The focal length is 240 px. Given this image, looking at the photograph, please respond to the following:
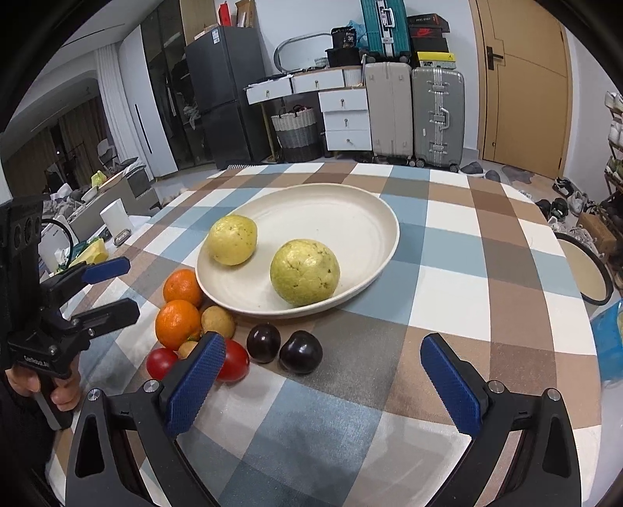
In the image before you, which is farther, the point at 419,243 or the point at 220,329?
the point at 419,243

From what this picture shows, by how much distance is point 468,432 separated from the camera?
0.055 m

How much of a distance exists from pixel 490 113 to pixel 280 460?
2.605m

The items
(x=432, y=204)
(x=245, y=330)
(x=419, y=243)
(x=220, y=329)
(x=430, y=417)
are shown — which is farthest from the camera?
(x=432, y=204)

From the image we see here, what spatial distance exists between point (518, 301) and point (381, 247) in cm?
14.0

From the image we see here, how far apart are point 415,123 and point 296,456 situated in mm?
1848

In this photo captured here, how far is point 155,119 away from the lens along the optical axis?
7.441 feet

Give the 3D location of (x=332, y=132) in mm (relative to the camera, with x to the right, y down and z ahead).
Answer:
(78, -1100, 1693)

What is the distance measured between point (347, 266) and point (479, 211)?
0.202 m

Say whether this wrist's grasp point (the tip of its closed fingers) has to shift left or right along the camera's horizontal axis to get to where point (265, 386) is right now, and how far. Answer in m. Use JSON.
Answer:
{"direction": "left", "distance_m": 0.039}

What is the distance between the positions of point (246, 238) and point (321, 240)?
0.246 feet

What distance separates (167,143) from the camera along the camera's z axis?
2.542 m

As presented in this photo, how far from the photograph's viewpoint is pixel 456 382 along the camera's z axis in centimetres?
7.0

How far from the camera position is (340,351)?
156 mm

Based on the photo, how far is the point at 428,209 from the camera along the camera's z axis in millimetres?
270

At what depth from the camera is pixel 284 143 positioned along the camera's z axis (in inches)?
73.97

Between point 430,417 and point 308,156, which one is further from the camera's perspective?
point 308,156

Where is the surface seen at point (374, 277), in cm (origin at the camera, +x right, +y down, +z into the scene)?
(3.6, 0.5, 16.4)

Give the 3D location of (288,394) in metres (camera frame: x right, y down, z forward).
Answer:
(-0.022, 0.080, 0.137)

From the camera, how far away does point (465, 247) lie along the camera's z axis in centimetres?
21.2

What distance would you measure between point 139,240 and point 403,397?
0.466 metres

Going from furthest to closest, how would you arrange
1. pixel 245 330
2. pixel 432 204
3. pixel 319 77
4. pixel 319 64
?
1. pixel 319 64
2. pixel 319 77
3. pixel 432 204
4. pixel 245 330

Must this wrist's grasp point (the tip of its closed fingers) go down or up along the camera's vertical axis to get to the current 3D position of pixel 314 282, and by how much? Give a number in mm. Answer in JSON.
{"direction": "up", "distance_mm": 28}

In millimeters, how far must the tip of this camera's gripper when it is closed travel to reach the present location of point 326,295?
39

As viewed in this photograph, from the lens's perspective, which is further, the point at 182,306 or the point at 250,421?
the point at 182,306

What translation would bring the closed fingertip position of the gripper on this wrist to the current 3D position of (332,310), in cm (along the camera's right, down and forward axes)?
(0.7, -0.5, 5.3)

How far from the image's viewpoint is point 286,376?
0.147m
